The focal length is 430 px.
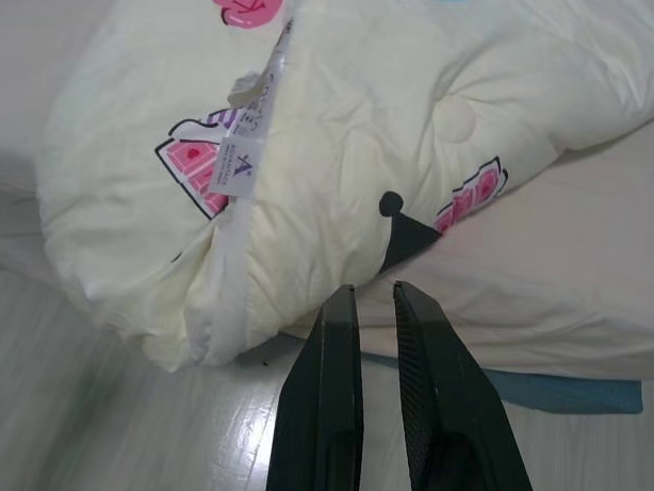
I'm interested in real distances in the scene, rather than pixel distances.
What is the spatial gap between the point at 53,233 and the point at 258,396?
0.45 meters

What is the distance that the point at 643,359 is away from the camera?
383 millimetres

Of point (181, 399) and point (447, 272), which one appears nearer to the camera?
point (447, 272)

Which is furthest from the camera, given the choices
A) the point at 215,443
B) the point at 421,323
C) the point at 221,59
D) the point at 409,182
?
the point at 215,443

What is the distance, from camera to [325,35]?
0.30m

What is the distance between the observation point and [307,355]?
8.3 cm

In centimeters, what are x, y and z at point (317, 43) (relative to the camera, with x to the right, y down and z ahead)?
(-0.6, -13.8, 29.2)

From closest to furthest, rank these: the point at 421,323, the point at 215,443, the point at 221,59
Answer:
the point at 421,323
the point at 221,59
the point at 215,443

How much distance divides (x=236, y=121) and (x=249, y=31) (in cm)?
11.0

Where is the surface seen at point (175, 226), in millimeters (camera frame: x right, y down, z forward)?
(-108, -14, 310)

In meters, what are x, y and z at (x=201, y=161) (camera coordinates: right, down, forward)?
(-0.092, -0.062, 0.317)

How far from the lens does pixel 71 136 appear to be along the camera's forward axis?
33.3 cm

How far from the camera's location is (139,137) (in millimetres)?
325

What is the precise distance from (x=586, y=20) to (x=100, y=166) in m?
0.43

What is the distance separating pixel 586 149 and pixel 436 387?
0.44 meters

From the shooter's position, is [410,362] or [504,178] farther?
[504,178]

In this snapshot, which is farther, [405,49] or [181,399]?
[181,399]

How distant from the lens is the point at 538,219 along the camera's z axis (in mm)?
385

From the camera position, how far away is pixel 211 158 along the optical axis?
318 millimetres

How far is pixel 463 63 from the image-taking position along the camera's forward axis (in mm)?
315

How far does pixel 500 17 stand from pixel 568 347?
295 millimetres

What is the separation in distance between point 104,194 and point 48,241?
7.2cm

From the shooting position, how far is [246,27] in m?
0.38
